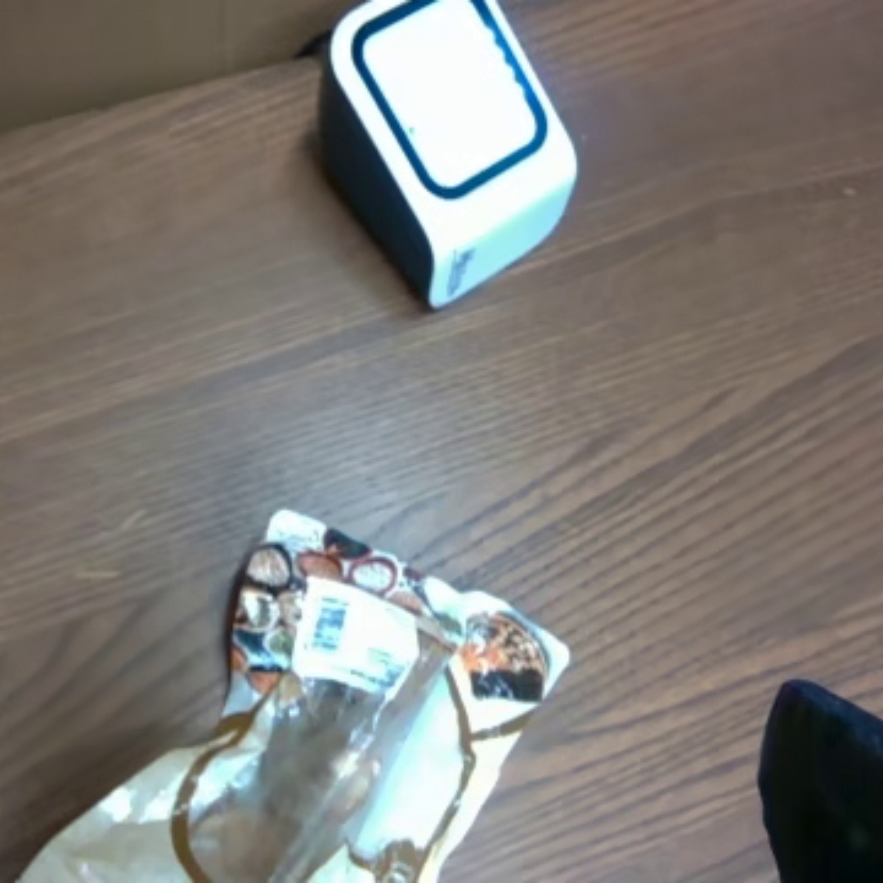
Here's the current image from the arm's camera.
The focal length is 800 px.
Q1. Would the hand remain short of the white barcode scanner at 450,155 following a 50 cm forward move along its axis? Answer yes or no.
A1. No.

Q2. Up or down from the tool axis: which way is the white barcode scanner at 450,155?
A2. Up.

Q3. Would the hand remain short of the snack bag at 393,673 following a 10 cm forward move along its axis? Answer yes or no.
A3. Yes.

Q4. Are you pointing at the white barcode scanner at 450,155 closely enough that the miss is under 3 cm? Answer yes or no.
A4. No.

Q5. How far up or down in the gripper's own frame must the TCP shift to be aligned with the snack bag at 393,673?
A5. Down: 15.9 cm.

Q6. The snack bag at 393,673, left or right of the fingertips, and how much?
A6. Right: 2.6 cm.

